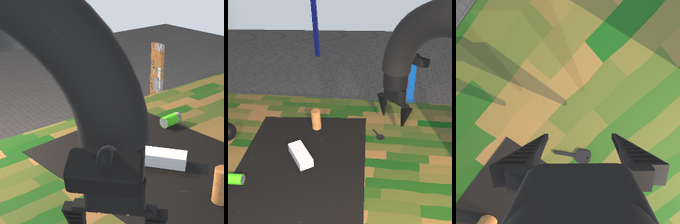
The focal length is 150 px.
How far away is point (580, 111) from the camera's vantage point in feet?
0.65

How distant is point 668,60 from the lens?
172 millimetres

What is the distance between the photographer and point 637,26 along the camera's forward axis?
0.540ft

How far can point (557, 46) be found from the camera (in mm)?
178

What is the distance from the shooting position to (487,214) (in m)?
0.26

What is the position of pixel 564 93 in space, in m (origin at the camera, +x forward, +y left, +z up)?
(0.194, 0.004, 0.024)

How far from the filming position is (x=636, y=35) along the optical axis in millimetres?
168

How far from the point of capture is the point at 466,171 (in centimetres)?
24.0

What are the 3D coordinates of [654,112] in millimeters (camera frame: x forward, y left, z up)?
(192, -118, 0)

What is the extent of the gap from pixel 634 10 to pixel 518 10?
130 mm

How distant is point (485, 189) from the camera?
0.25 meters

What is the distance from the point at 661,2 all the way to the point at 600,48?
8.2cm

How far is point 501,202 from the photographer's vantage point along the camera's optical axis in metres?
0.25

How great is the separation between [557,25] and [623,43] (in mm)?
80

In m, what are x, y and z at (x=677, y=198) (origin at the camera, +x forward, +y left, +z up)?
(0.231, -0.184, -0.145)

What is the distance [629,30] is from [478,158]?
0.27 m
